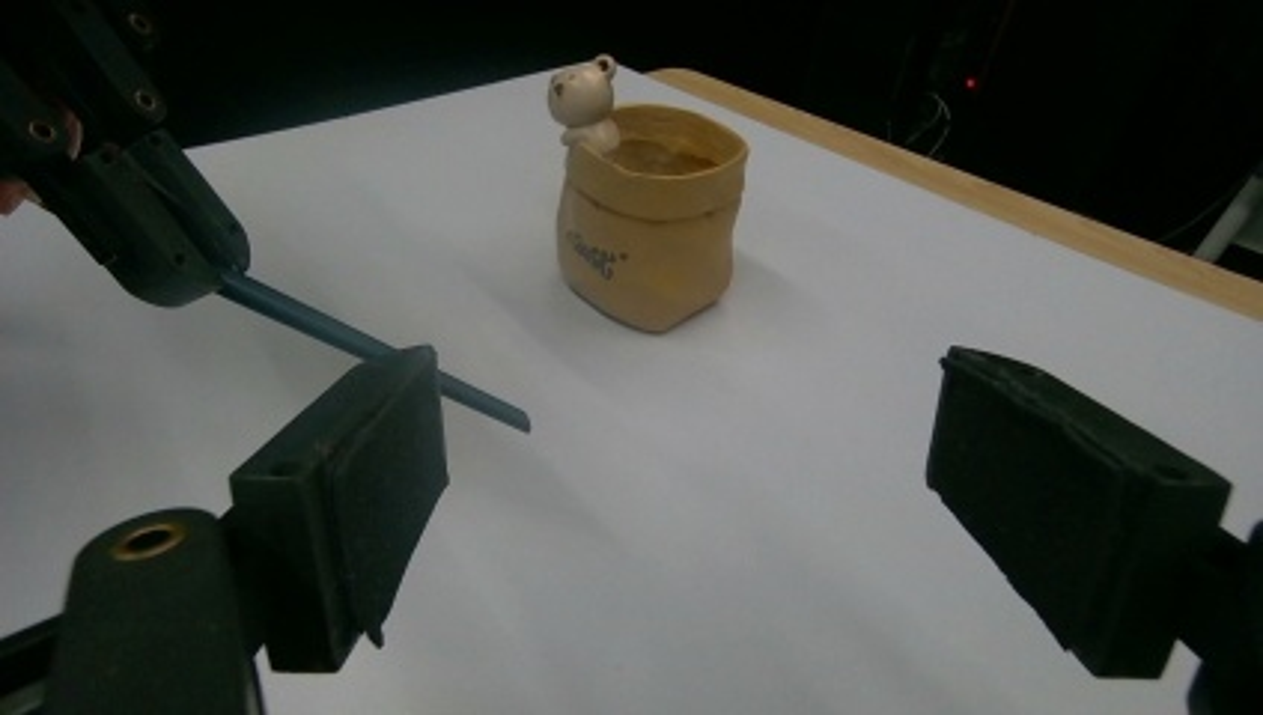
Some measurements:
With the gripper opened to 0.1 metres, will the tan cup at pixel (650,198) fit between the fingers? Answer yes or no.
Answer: yes
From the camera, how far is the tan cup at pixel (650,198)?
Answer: Around 0.250 metres.
